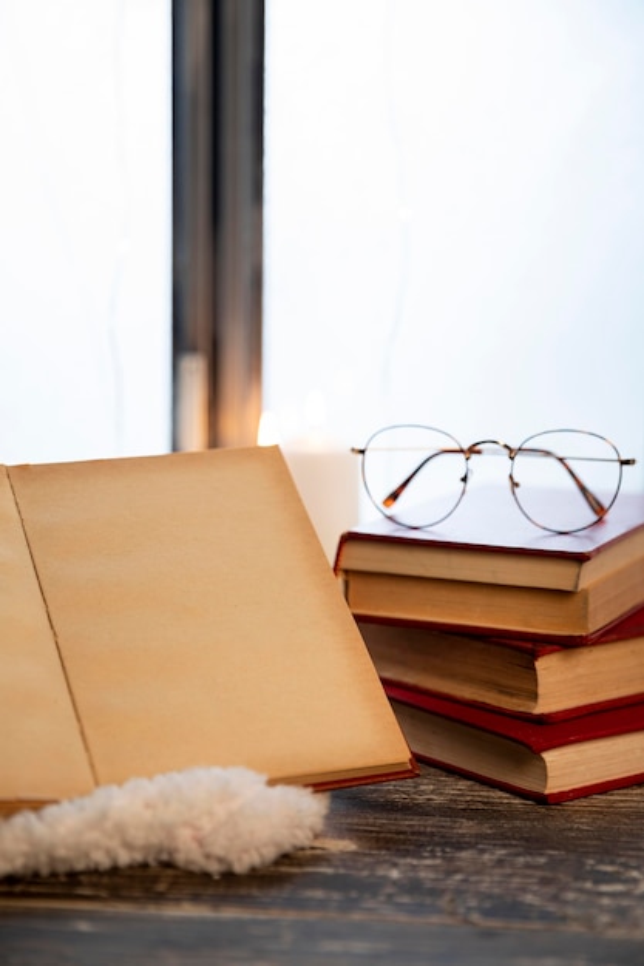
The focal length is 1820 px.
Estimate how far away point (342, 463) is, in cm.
102.6
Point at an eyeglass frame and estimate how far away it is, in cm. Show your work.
Location: (513, 485)
Opposite edges: (362, 469), (621, 476)
Span in pixels = √((621 − 362)² + (476 − 469)²) = 259 px
Actual span ≈ 11.2 cm
Distance = focal length × actual span / span in pixels = 1820 × 11.2 / 259 = 78.7 cm
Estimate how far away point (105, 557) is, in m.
0.70
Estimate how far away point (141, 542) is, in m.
0.71
